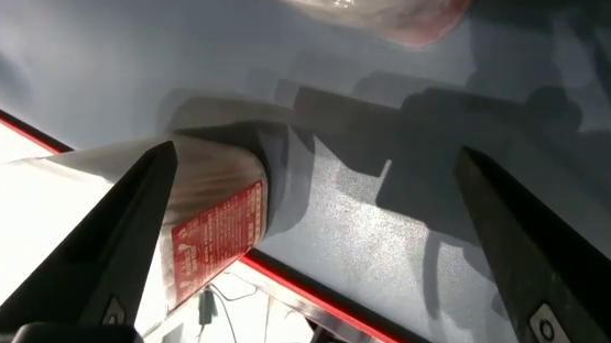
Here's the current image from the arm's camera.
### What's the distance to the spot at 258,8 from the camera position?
16.4 cm

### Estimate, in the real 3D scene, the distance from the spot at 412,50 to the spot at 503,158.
5.4 cm

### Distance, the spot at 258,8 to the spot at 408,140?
9.0 cm

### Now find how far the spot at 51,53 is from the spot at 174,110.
10.7 cm

